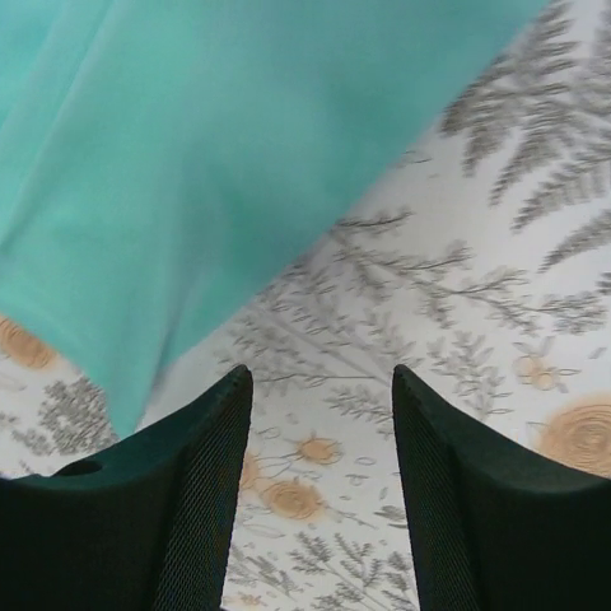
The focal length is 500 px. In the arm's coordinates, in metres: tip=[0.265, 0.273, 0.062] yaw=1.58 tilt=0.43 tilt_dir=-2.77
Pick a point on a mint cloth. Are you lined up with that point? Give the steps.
Mint cloth: at (130, 159)
Where the gripper would land: (342, 304)
Error right in the image ~ -0.076 m
Error up in the image ~ 0.053 m
Image right, in the arm's axes = (cos(yaw), sin(yaw)) = (cos(1.58), sin(1.58)) = (-0.009, 1.000)
Image up, in the arm's axes = (-sin(yaw), cos(yaw)) = (-1.000, -0.009)
Move = error right * image right + error up * image up = -0.076 * (-0.009, 1.000) + 0.053 * (-1.000, -0.009) = (-0.052, -0.076) m
Goal = tip + move = (0.265, 0.273) + (-0.052, -0.076) = (0.213, 0.197) m
Length of the move = sqrt((-0.052)**2 + (-0.076)**2) = 0.092 m
Lined up (within 0.02 m)? 0.092 >= 0.02, so no
